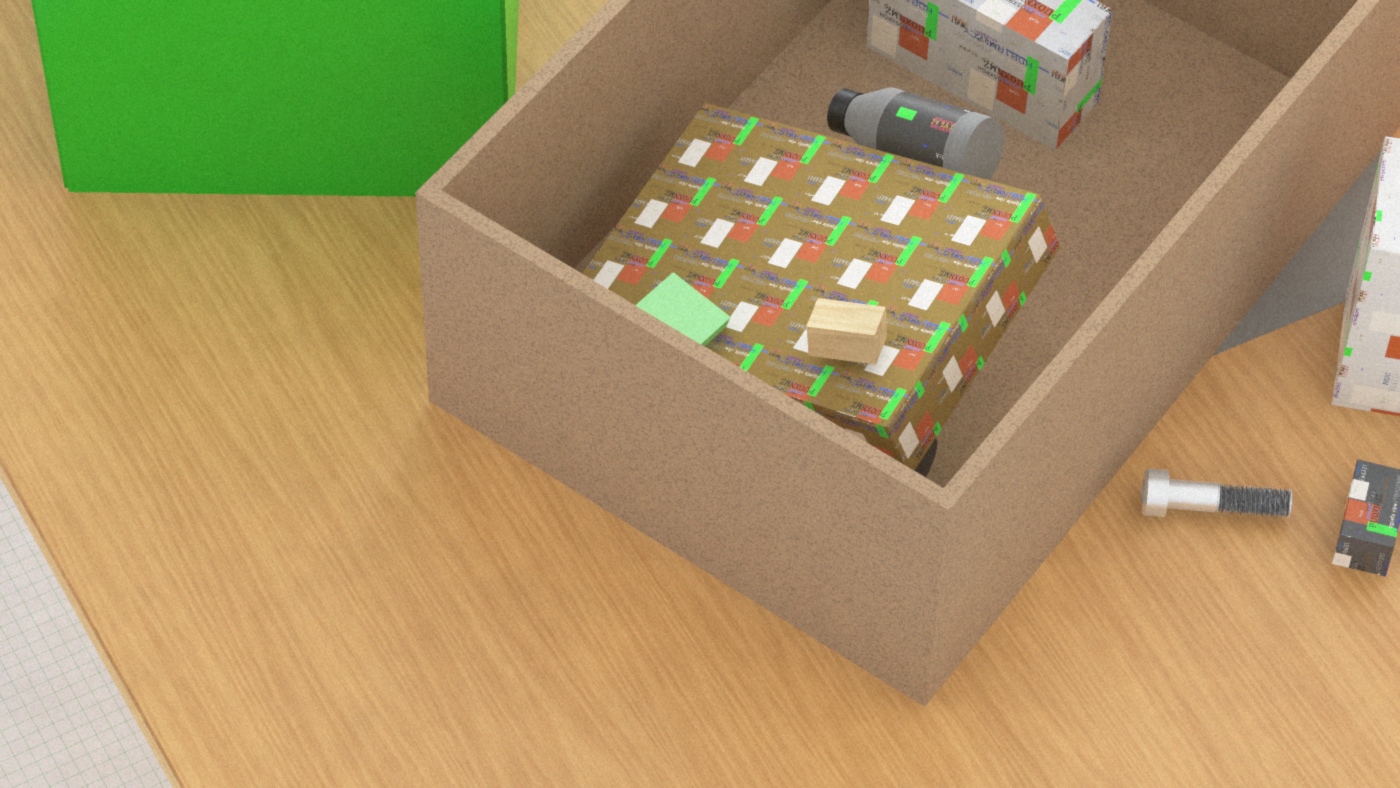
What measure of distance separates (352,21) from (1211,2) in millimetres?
632

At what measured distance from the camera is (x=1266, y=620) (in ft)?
8.301

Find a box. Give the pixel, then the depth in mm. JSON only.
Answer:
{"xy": [836, 240], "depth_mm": 2531}

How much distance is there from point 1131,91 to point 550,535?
0.557m

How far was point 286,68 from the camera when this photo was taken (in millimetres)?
2615

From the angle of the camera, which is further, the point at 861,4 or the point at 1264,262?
the point at 861,4

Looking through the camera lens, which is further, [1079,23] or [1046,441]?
[1079,23]

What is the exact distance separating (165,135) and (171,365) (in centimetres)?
16.1

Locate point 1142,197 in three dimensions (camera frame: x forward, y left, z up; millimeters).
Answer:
(2732, -308, 137)

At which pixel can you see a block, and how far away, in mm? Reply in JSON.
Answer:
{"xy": [846, 331], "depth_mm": 2437}

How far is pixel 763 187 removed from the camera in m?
2.581

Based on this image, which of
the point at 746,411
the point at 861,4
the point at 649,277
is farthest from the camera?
the point at 861,4

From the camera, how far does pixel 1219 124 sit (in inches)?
109.14

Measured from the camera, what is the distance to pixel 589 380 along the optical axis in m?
2.469

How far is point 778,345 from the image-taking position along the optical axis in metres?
2.492

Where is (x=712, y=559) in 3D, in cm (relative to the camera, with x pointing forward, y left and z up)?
(252.8, -0.8, -10.7)

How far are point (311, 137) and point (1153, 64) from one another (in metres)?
0.606

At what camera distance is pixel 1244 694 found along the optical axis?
98.30 inches

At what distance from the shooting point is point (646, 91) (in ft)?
8.653
